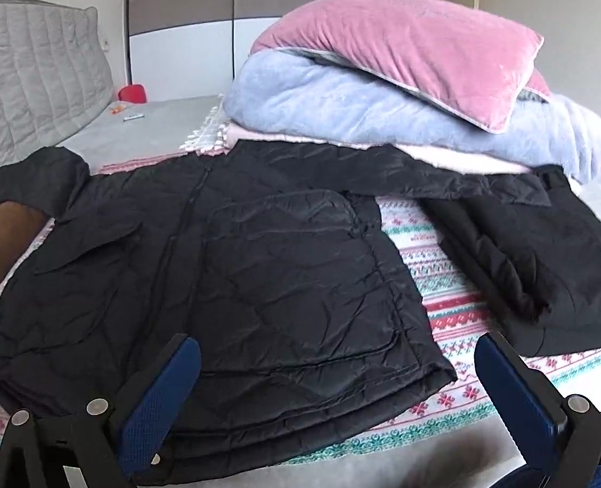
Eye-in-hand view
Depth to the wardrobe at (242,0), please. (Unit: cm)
It's 176.8 cm away.
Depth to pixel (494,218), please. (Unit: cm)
It's 36.9 cm away.
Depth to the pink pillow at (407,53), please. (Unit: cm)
It's 54.6 cm away.
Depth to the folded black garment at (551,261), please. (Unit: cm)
It's 30.2 cm away.
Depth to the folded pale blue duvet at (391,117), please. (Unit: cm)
It's 60.5 cm away.
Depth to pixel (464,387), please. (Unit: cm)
It's 25.8 cm away.
